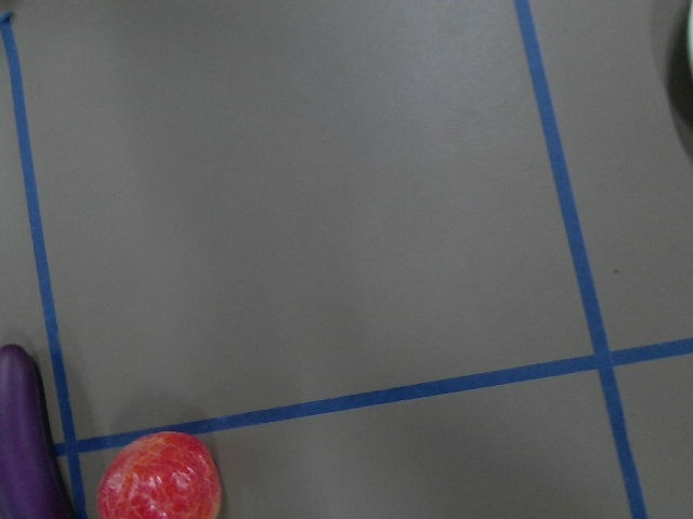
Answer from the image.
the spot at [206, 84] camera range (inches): 15
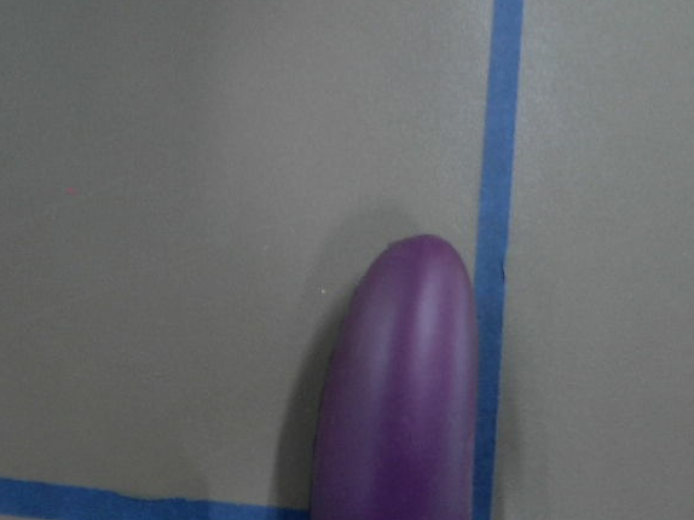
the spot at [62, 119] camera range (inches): 7
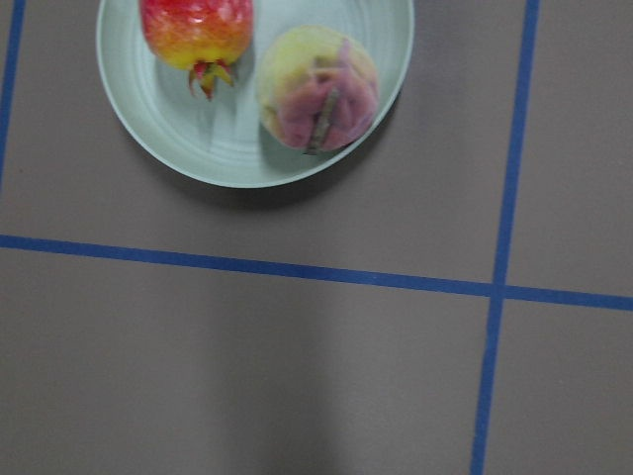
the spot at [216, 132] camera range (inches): 14
